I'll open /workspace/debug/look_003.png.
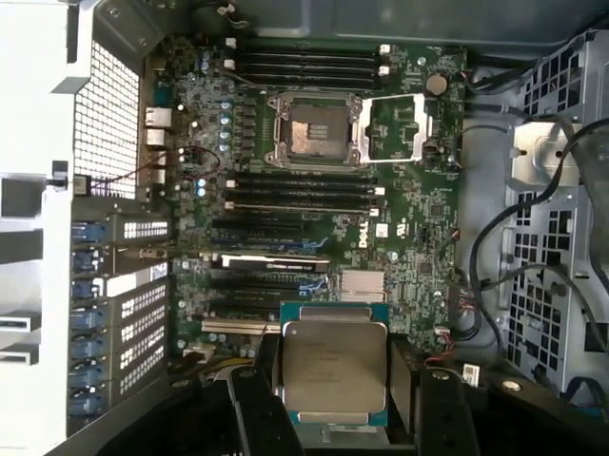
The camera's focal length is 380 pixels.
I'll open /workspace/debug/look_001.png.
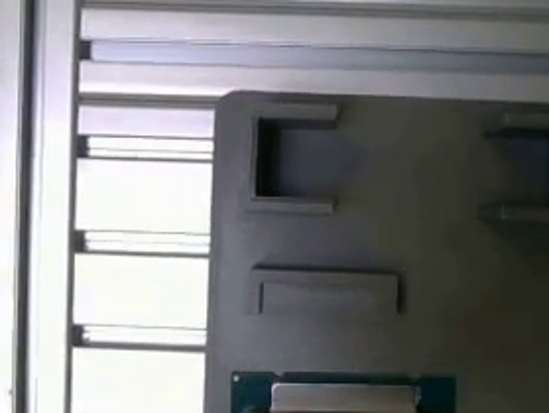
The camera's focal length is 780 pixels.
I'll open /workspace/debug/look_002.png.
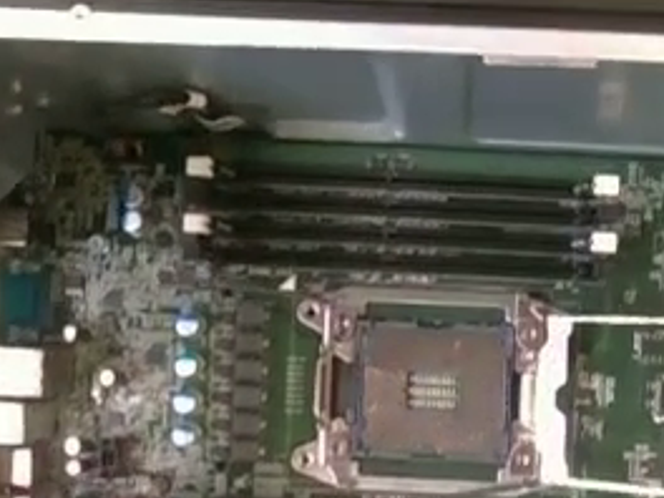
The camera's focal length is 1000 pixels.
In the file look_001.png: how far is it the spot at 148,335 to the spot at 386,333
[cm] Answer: roughly 9.9cm
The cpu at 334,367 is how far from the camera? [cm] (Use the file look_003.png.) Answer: roughly 15.6cm
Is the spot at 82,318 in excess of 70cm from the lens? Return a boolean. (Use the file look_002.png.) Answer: false
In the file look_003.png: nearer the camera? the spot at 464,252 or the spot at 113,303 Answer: the spot at 113,303
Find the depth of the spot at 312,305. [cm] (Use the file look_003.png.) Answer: roughly 16.0cm
